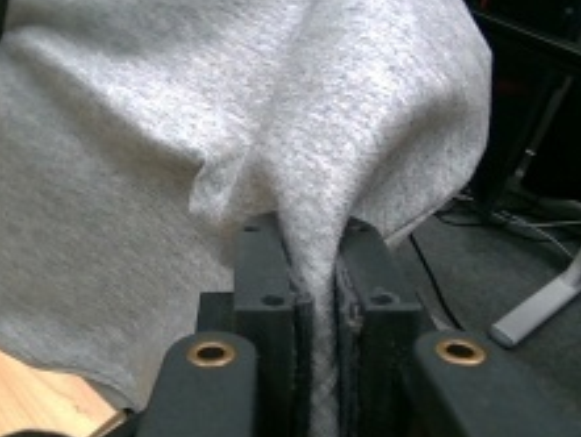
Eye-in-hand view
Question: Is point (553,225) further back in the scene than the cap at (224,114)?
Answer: yes

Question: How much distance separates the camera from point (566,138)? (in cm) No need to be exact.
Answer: approx. 189 centimeters

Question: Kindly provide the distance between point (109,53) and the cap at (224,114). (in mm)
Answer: approx. 42 millimeters

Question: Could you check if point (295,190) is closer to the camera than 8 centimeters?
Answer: no

